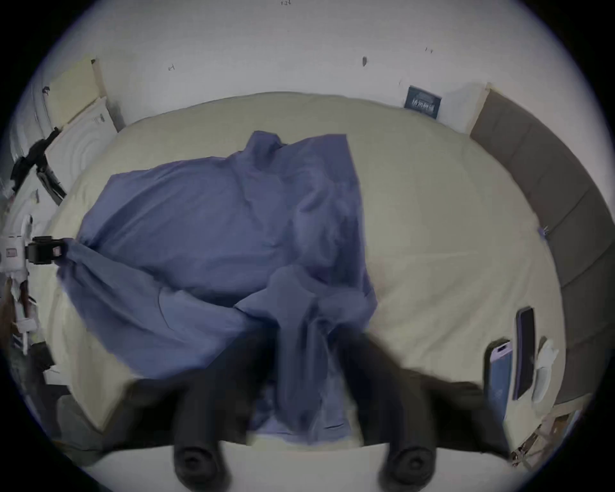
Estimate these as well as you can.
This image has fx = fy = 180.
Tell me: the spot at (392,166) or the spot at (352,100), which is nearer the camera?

The closer one is the spot at (392,166).

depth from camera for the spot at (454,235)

215 mm.

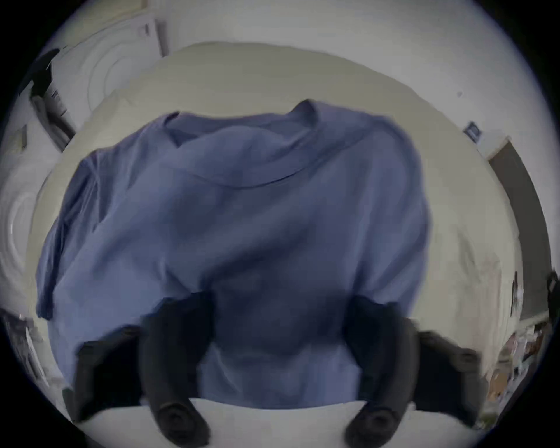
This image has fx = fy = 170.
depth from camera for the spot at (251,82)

178 mm.

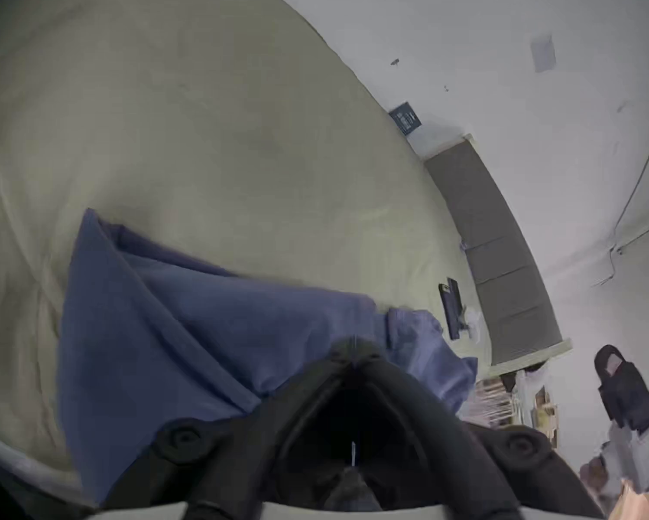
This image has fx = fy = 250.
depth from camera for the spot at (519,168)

1345 mm.

